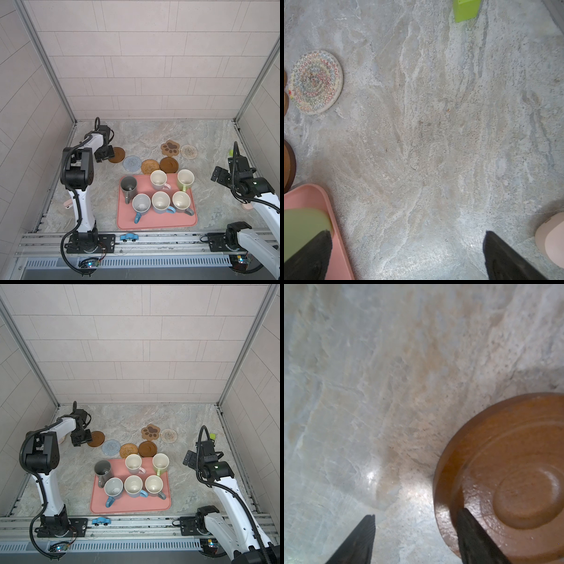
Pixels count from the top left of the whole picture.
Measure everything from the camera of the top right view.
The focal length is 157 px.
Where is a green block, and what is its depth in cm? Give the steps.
Pixel: (465, 10)
Opposite edges: (453, 11), (478, 11)
Size in pixels = 478 − 453 = 25 px
Actual size ≈ 3.5 cm
Depth = focal length × actual size ÷ size in pixels = 157 × 3.5 ÷ 25 = 22.0 cm
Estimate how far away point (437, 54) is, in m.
0.24
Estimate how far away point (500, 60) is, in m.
0.23
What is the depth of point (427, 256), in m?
0.22
